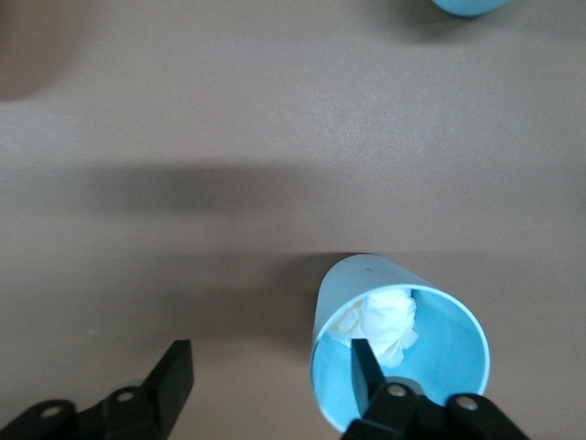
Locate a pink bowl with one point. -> not in view
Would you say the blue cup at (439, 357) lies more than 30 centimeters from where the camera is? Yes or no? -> no
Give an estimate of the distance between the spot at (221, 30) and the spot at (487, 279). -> 21.9 centimeters
